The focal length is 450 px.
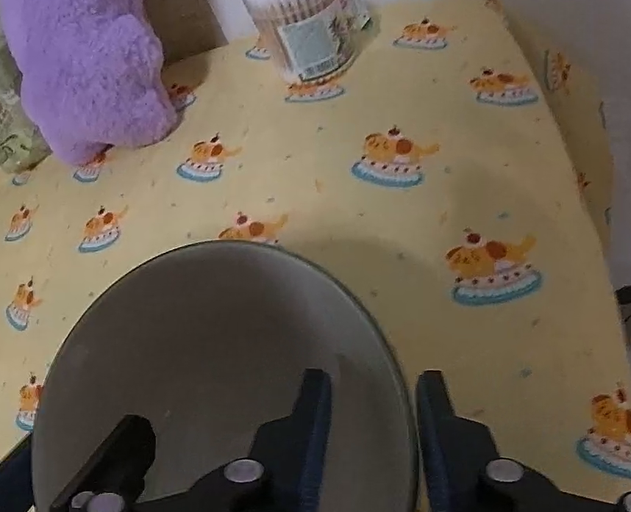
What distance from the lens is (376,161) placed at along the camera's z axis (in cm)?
22.4

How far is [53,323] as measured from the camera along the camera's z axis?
0.804 ft

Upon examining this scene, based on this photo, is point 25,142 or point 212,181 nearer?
point 212,181

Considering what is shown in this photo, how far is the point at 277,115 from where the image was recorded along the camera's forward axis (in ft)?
0.88

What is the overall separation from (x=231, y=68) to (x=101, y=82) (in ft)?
0.34

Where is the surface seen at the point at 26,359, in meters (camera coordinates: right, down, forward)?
(-0.186, 0.063, 0.240)

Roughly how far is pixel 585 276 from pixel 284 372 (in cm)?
12.6

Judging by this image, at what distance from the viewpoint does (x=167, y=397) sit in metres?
0.15

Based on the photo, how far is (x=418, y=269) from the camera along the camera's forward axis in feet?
0.61

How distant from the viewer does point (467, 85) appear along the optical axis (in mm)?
233

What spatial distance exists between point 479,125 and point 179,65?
0.26m

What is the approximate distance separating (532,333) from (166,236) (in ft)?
0.63

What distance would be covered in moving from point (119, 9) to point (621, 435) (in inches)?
13.65

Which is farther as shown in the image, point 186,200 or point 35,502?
point 186,200

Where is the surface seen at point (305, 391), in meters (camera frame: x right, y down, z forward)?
(-0.003, 0.032, 0.105)

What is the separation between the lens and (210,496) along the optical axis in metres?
0.07

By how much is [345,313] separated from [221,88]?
243mm

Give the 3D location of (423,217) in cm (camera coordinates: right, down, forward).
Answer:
(4.8, -1.8, 19.9)

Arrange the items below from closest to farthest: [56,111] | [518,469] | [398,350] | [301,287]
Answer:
[518,469] < [301,287] < [398,350] < [56,111]

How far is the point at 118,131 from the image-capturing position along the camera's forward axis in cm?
27.8

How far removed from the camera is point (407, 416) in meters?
0.10

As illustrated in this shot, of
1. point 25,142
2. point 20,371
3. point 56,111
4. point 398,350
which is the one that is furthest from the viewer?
point 25,142

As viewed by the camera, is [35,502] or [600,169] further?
[600,169]
